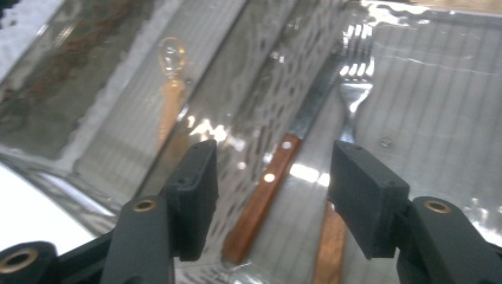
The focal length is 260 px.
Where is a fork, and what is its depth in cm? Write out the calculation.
Position in the image: (358, 65)
Edges: (339, 83), (372, 83)
Size in the image = 372 - 339 = 33 px
Actual size ~ 2.5 cm
Distance = focal length * actual size / size in the image = 260 * 2.5 / 33 = 19.7 cm
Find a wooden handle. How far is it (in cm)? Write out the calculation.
Position in the image: (240, 236)
Edges: (229, 261), (292, 135)
Size in the image = sqrt((292 - 229)**2 + (261 - 135)**2) = 141 px
Actual size ~ 10.0 cm
Distance = focal length * actual size / size in the image = 260 * 10.0 / 141 = 18.4 cm
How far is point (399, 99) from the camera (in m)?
0.19
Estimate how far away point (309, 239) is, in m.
0.17
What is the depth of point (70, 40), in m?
0.23
